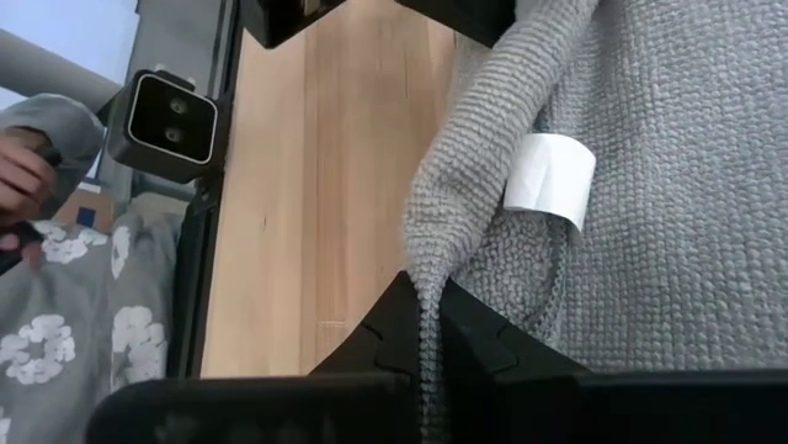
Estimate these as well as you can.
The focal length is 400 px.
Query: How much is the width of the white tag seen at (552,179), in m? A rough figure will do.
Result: ~0.02 m.
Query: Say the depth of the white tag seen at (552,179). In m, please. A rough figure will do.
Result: ~0.10 m.
